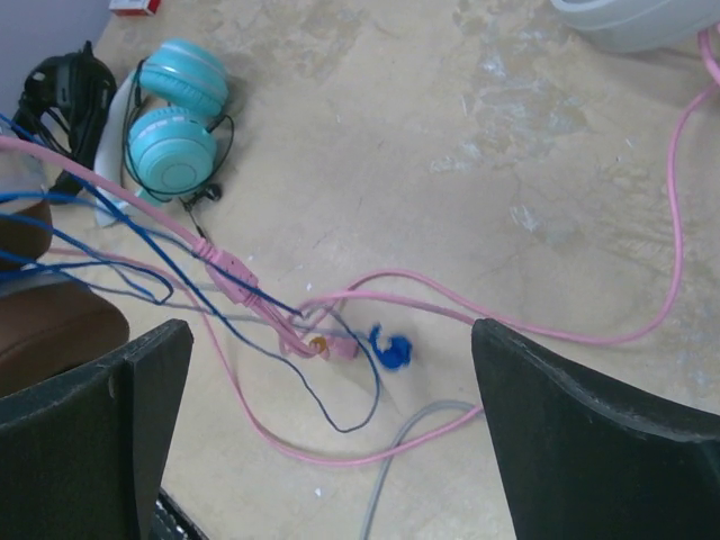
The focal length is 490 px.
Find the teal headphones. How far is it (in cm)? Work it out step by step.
Position in the image: (172, 145)
Opposite edges: (165, 200), (188, 42)
Apparent size = √((188 − 165)² + (200 − 42)²) = 160 px
Actual size ≈ 15.2 cm
Depth = focal length × actual size / apparent size = 490 × 15.2 / 160 = 46.5 cm
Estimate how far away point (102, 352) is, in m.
0.19
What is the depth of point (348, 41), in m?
0.46
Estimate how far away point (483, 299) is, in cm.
35.6
